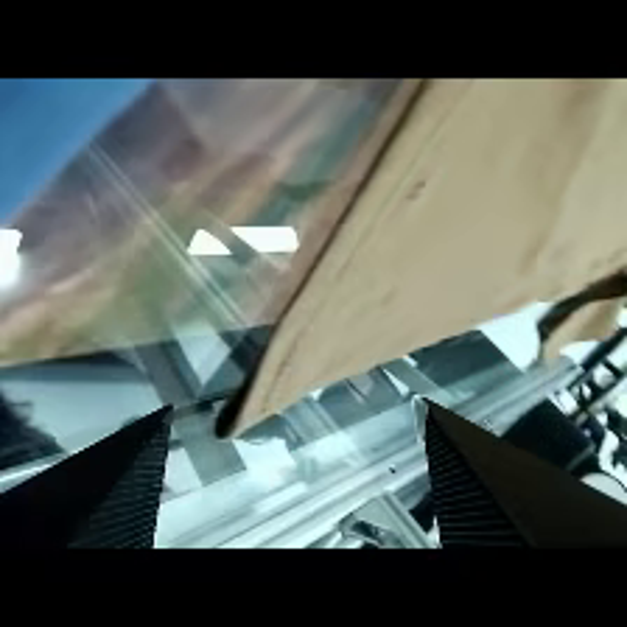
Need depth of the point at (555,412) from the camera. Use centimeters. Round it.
75 cm
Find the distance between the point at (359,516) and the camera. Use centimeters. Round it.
45 cm
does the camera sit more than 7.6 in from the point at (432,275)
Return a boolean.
true
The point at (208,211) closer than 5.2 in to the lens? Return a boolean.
false
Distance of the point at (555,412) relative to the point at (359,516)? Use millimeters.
385 mm
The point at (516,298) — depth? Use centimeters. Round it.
46 cm
